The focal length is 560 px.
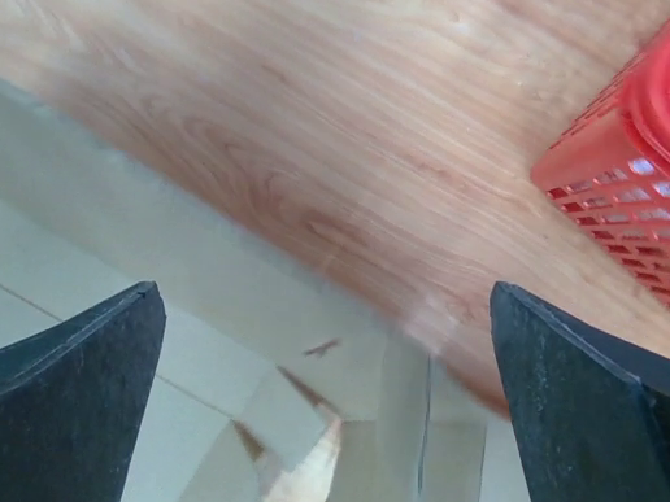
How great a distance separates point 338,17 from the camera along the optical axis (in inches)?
16.91

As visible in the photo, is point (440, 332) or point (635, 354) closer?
point (635, 354)

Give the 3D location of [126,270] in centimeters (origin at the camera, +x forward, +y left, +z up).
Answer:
(40.3, 15.1, -1.4)

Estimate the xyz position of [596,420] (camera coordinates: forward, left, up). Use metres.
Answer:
(0.092, -0.042, -0.028)

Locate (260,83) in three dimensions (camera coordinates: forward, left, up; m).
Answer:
(0.429, 0.058, 0.131)

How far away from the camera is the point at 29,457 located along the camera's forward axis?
0.280ft

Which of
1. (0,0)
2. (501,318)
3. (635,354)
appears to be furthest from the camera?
(0,0)

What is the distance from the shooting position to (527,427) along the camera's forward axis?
0.124 m

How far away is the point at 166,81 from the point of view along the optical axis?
428 millimetres

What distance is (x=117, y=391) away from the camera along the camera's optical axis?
11.9 cm

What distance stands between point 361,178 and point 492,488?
0.236 meters

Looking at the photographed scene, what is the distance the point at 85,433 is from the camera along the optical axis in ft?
0.340

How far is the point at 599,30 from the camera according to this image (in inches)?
17.04

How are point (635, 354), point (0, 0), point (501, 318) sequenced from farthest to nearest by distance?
point (0, 0) > point (501, 318) > point (635, 354)

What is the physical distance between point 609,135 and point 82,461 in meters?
0.246

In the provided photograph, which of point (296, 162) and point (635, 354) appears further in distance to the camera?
point (296, 162)

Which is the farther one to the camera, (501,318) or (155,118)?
(155,118)

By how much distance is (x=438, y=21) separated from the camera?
431mm

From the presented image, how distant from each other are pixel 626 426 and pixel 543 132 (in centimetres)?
38.9

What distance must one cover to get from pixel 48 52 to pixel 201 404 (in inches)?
11.79

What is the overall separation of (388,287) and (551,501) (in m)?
0.321

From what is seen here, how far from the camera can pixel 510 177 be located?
1.421 feet

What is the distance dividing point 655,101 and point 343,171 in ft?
0.857
